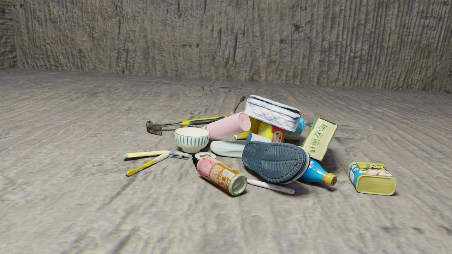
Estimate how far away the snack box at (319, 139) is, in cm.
98.7
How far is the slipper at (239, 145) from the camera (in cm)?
105.5
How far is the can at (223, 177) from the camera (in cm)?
82.4
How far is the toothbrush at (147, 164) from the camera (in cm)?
93.0
